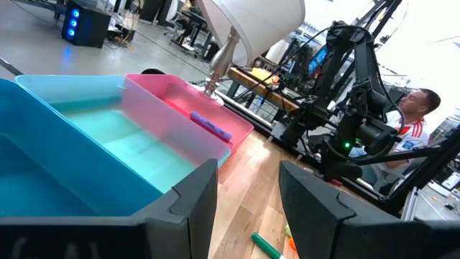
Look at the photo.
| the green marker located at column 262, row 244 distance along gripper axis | 154 mm |
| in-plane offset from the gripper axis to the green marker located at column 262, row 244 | Right by 33 mm / down by 203 mm |
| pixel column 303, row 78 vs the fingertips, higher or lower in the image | Higher |
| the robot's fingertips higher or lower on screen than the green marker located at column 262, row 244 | Higher |
